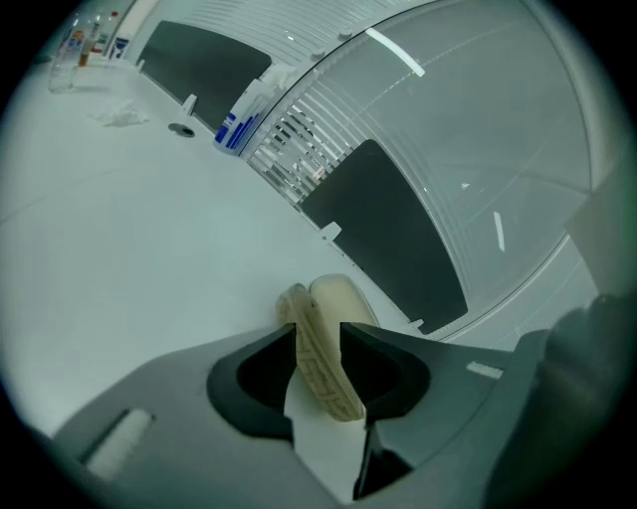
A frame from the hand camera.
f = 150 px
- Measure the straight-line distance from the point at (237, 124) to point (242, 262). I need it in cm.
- Approximately 32.7 cm.
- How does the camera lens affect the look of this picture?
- The wide, fisheye-like view curves straight lines and leaves the corners dark.
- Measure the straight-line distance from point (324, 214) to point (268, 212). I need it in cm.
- Approximately 14.6 cm.
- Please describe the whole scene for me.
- A gripper with black fingertips reaches over a white surface, with a rounded beige object at its jaws. Behind it are pale, ridged panels with dark rectangular sections, along with a white and blue item. A clear bottle and some other small items stand in the far upper left.
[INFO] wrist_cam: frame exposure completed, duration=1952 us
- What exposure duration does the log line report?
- The log line reports an exposure duration of 1952 us.
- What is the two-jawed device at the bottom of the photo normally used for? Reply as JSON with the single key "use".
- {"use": "gripping and picking up objects"}
